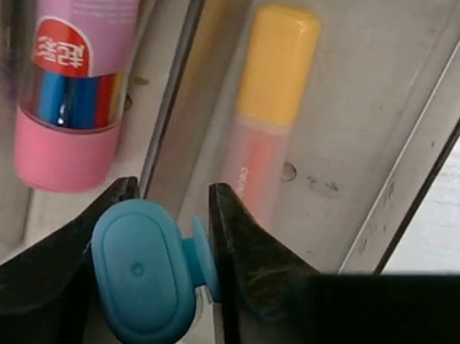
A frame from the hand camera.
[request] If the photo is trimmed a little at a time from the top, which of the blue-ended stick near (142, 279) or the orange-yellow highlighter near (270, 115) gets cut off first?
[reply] The orange-yellow highlighter.
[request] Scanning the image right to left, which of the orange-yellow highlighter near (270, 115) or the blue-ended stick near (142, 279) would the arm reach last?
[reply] The blue-ended stick.
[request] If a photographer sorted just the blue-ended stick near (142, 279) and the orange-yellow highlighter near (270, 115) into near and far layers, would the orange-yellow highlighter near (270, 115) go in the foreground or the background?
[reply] The background.
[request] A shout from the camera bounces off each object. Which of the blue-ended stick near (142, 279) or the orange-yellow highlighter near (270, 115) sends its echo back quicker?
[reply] The blue-ended stick.
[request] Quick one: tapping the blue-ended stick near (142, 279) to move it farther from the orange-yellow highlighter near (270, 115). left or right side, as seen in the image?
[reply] Right.
